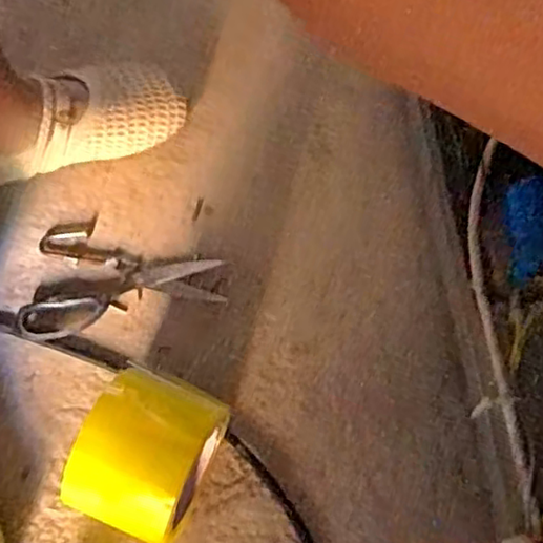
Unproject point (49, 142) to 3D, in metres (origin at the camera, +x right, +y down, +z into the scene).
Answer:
(-0.203, -0.118, 0.636)

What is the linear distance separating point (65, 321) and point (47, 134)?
0.170 meters

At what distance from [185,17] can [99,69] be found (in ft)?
0.496

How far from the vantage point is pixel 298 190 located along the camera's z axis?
68.3cm

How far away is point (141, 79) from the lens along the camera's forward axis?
668 millimetres

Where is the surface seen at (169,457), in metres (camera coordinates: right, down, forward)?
(-0.071, 0.130, 0.484)

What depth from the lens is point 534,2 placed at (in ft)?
0.754

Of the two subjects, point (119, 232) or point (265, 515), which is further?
point (119, 232)

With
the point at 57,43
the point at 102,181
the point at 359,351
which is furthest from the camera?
the point at 57,43

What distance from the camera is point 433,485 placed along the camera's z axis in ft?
1.768

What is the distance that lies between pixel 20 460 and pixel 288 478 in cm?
21.9

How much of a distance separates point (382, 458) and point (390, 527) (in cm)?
5.4

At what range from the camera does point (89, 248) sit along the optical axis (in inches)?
25.30

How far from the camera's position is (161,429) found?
19.36 inches

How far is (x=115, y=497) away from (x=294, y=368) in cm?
19.7

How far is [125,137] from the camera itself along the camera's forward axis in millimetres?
660

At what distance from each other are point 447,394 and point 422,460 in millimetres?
62

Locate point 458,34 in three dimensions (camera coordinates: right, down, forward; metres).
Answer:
(0.066, -0.084, 0.245)

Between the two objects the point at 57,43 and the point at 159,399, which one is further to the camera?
the point at 57,43

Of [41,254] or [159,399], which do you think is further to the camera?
[41,254]

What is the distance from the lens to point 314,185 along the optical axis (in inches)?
26.90

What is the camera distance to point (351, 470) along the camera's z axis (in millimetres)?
557

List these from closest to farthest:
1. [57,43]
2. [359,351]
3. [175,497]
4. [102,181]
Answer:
[175,497] → [359,351] → [102,181] → [57,43]
